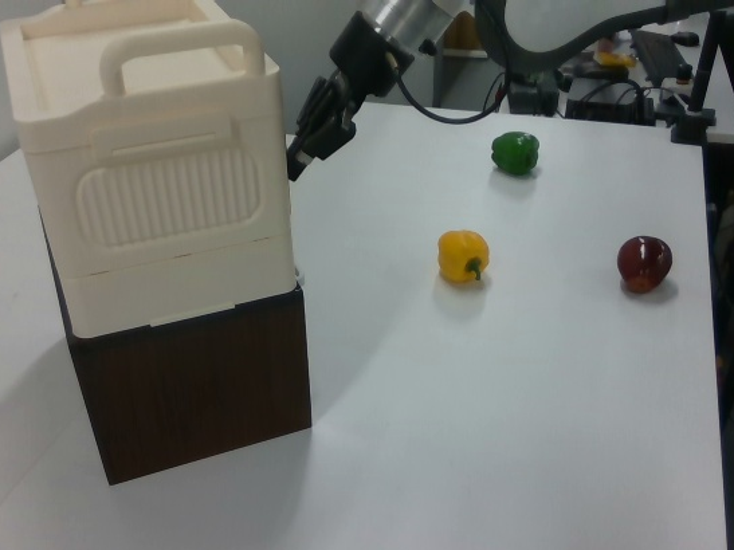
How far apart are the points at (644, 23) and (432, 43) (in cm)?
20.0
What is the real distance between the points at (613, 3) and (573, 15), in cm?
3.7
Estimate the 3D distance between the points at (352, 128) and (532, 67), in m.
0.185
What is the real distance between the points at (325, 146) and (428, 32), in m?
0.154
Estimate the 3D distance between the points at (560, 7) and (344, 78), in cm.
24.1
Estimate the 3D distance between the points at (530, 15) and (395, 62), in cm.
16.2
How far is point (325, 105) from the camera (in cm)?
84.3
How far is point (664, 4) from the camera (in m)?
0.695
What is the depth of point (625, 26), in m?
0.702
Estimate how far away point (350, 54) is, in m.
0.810
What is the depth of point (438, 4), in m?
0.776
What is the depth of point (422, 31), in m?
0.788
